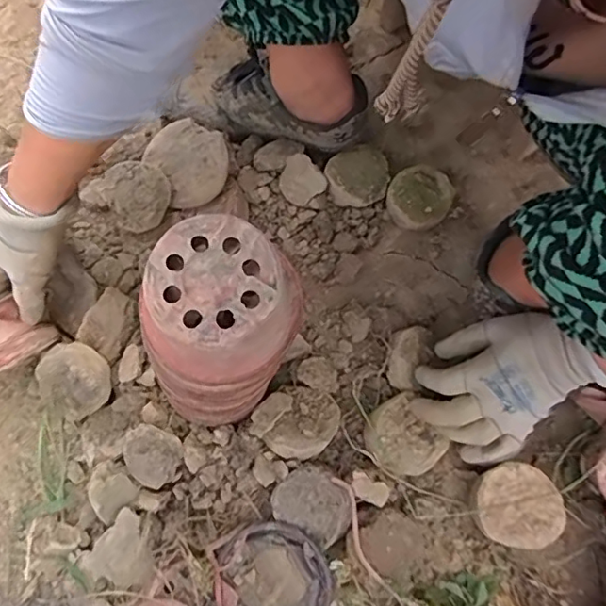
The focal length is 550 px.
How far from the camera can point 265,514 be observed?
1.723 feet

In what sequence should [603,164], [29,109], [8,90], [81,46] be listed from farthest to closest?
[8,90] → [29,109] → [81,46] → [603,164]

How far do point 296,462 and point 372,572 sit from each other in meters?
0.11

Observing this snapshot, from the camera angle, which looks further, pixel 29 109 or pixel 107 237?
pixel 107 237

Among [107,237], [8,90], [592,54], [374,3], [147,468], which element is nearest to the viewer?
[592,54]

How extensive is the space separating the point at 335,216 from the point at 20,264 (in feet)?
1.05

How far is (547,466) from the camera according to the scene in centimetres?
55.0

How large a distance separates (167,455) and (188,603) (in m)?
0.12

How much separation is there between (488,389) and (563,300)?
195mm

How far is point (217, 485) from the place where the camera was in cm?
51.7

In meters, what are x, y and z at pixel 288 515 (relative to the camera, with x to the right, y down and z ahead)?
(-0.013, 0.187, 0.500)

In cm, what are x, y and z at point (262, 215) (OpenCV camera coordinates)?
(-4.5, -9.8, 60.8)

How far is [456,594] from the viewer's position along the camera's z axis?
1.678 ft

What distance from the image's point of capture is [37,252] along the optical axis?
0.44m

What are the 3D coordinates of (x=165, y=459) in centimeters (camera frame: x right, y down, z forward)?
(-12.1, 13.6, 48.6)

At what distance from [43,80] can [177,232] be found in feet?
0.56

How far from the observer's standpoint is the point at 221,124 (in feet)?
1.97

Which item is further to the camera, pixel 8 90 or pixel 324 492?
pixel 8 90

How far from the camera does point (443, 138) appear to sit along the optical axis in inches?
26.11

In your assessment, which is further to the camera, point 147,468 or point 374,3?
point 374,3

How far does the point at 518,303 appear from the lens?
19.85 inches

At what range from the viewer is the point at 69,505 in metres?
0.51

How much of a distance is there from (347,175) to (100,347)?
30.8 centimetres
